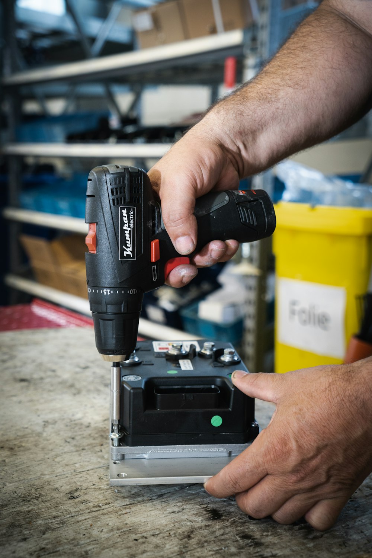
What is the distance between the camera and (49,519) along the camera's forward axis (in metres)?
0.57

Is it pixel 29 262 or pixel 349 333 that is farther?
pixel 29 262

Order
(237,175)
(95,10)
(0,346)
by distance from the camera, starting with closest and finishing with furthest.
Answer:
(237,175) → (0,346) → (95,10)

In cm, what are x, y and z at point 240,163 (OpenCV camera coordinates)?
(10, -22, 89)

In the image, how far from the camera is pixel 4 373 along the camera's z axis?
3.45 feet

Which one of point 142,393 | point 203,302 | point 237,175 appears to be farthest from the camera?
point 203,302

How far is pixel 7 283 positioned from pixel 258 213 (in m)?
2.70

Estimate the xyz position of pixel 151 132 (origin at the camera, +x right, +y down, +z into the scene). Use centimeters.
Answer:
(-16, -66, 213)

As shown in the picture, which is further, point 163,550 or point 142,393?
point 142,393

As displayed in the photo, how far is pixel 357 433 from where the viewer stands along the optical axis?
522 millimetres

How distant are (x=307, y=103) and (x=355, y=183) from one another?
1234 millimetres

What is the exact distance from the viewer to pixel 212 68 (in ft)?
7.95

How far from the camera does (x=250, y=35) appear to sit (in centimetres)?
171

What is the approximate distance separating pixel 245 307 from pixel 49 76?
1.73m

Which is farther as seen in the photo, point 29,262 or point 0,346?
point 29,262

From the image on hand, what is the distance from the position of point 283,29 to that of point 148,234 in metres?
1.43

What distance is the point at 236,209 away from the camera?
30.3 inches

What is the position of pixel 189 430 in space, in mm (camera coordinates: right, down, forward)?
(4, 205, 644)

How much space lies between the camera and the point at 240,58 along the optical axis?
2.01 m

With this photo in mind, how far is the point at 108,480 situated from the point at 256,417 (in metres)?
0.29

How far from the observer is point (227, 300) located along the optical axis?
194 centimetres

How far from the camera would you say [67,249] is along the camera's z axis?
2740 mm

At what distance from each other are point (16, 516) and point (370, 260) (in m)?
1.30
